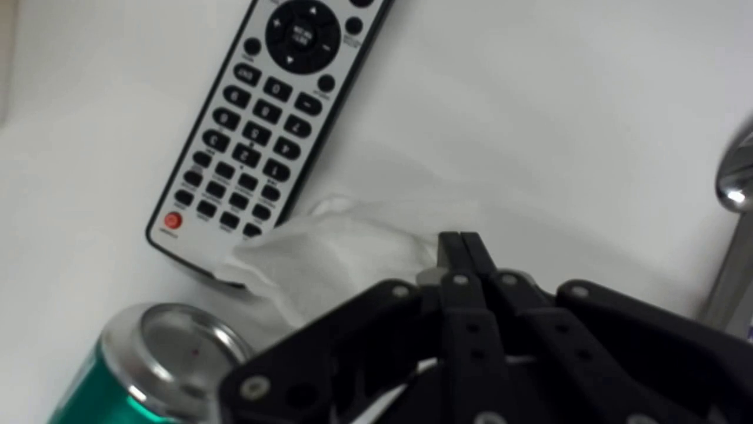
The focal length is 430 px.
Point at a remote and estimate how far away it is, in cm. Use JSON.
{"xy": [304, 39], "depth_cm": 17.1}
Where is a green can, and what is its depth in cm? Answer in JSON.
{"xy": [166, 352], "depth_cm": 15.6}
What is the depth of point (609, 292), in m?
0.12
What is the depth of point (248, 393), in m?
0.08
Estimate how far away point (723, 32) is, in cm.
18.7
